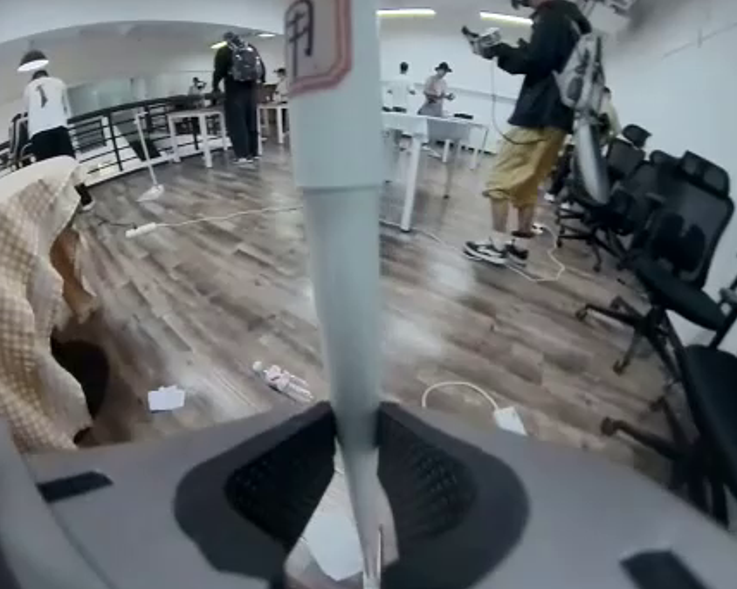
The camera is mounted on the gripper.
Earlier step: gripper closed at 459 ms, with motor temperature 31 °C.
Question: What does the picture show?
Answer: A gripper holds a pale, pen-like object upright in a room with a wood-look floor, where several people stand near white tables and black office chairs line the right side.

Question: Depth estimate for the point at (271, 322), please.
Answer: 3.4 feet.

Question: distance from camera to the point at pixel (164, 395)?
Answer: 2.4 feet.

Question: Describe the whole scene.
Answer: A gripper in the foreground holds a pale, tapered object with red and black markings near its top. Behind it is a bright room with a wood-look floor, white tables, people standing about and black office chairs along the right. A checked cloth hangs at the left, and a small doll-like figure, a white piece and cables lie on the floor.

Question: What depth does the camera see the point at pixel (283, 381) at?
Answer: 2.6 feet.

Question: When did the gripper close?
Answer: The gripper closed at 459 ms.

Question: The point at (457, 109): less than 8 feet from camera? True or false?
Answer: False.

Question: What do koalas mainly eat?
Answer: Koalas mainly eat eucalyptus leaves.

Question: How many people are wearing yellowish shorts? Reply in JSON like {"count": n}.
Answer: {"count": 1}

